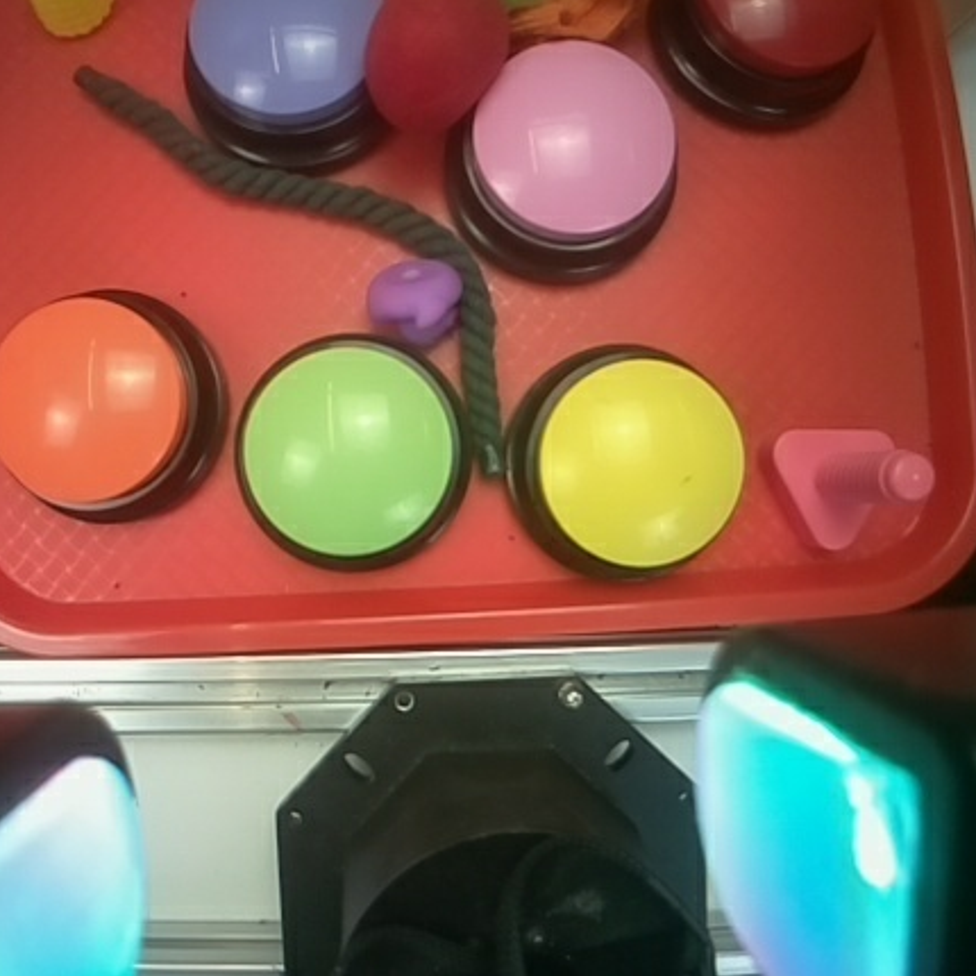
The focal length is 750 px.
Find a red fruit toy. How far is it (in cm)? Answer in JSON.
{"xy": [436, 44], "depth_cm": 22.6}
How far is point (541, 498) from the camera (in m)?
0.26
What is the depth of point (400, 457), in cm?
25.8
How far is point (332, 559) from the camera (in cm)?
27.3
